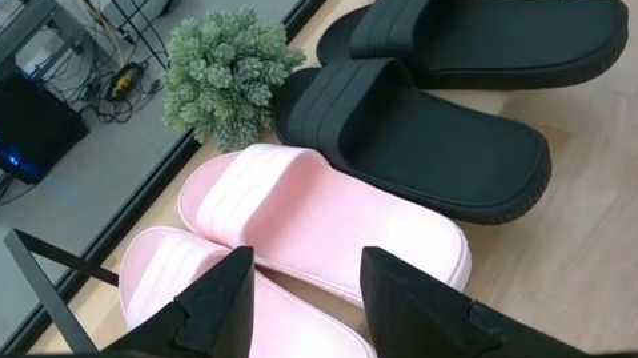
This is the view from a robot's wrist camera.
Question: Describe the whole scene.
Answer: Pink slide sandals and black slide sandals are lined up on a light wood-look surface, with a leafy green plant beside them. The dark fingers of a gripper reach in from the bottom edge. At the upper left, past a dark edge, there is a grey floor with tangled cables and dark equipment.

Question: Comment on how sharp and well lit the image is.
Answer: The scene is brightly lit, but the image is a little soft and lacks fine detail.

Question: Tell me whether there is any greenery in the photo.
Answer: Yes, there is.

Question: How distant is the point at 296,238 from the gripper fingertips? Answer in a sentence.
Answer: The point at 296,238 is located 8.5 inches from the end effector's fingertips.

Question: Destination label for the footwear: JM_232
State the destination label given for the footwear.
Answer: The destination label for the footwear is JM_232.

